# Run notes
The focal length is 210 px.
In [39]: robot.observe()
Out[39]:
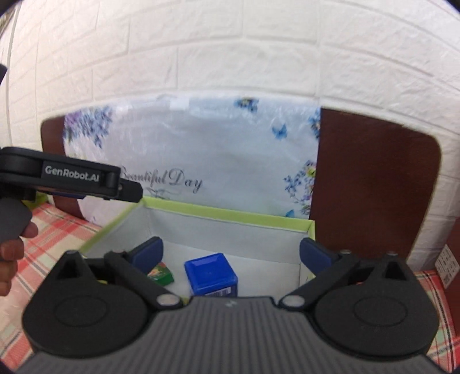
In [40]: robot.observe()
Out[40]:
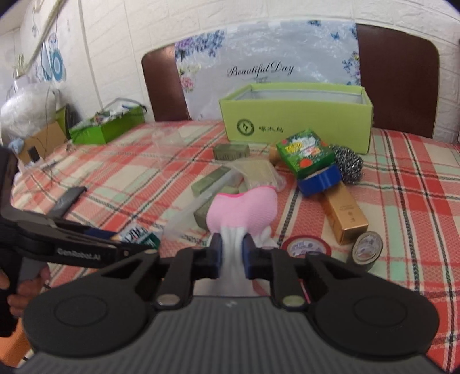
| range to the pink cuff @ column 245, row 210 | 15.1 cm. |
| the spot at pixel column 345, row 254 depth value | 18.7 cm. |
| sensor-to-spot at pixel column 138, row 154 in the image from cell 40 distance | 47.8 cm. |
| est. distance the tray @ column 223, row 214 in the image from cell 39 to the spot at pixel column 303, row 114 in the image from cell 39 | 17.7 cm. |
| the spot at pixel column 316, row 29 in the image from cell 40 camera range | 34.3 cm. |
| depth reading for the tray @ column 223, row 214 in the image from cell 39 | 31.0 cm. |
